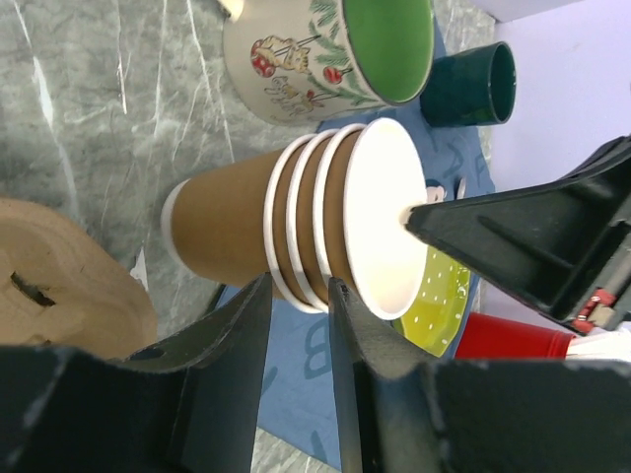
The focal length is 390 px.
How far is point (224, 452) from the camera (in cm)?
7.6
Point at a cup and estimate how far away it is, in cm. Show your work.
Location: (471, 84)
Edges: (465, 52), (470, 124)
Span in the image = sqrt((470 - 465)**2 + (124 - 52)**2) = 72 px
True span ~ 8.0 cm
Distance from the camera = focal length * true span / span in the image = 390 * 8.0 / 72 = 43.3 cm
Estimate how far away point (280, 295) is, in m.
0.176
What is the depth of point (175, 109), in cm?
24.9
